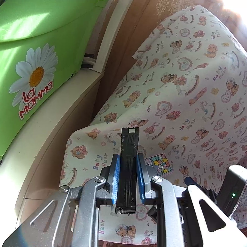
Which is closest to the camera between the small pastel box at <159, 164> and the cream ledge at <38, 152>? cream ledge
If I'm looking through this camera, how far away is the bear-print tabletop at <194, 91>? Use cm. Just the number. 16.3
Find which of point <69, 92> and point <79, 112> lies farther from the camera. point <79, 112>
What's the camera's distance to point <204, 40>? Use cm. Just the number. 16.8
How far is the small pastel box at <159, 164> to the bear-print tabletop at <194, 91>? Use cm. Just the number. 15.6
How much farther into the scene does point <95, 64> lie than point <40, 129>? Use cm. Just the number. 15.8
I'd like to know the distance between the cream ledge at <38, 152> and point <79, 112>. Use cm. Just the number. 18.9
